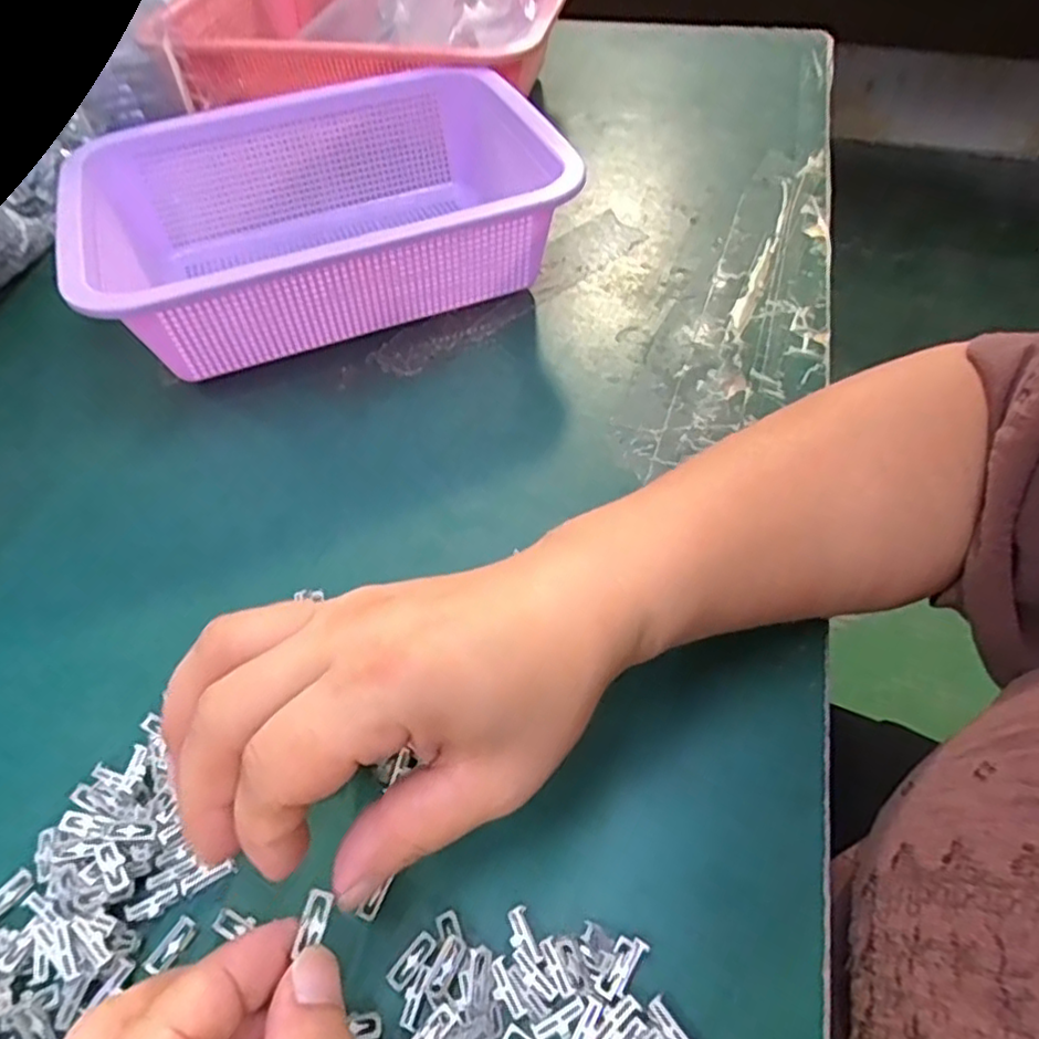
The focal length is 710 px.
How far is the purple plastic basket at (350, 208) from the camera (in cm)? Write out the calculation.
Opposite edges: (57, 279), (583, 163)
Actual size ≈ 31.6 cm
Size in the image = √((583 - 57)² + (279 - 163)²) = 539 px
Distance = focal length × actual size / size in the image = 710 × 31.6 / 539 = 41.6 cm
